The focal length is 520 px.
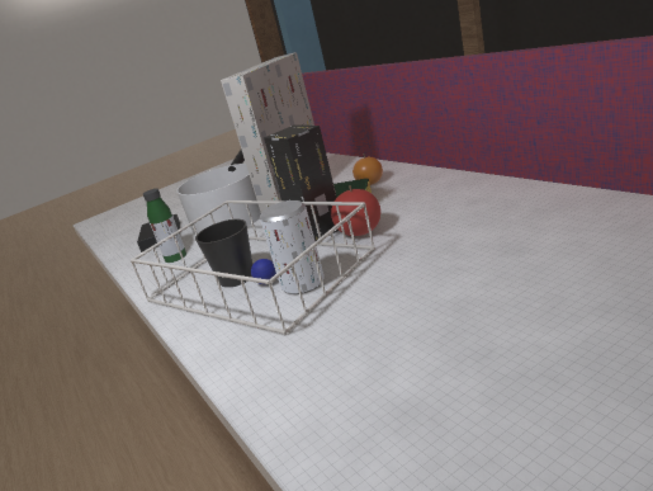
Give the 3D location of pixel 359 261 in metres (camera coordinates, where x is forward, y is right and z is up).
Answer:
(0.784, 0.046, -0.023)

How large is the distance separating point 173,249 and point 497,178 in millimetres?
601

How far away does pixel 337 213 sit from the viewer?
2.702 feet

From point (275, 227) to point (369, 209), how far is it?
0.646ft

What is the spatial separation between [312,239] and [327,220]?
0.559 feet

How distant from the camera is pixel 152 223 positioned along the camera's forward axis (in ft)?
3.057

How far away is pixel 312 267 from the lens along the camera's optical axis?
0.735 m

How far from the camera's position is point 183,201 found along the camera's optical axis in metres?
1.028

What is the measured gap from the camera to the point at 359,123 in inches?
56.05

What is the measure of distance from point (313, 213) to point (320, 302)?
0.190m

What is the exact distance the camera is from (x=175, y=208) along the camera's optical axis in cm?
127.6

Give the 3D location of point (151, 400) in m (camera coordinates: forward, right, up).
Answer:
(1.628, -0.564, -0.495)

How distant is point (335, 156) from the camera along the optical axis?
1.347 meters

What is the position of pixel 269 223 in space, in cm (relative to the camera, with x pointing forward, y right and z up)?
(70.1, -7.8, 3.0)

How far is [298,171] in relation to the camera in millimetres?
840

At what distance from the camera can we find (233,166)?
3.720 ft
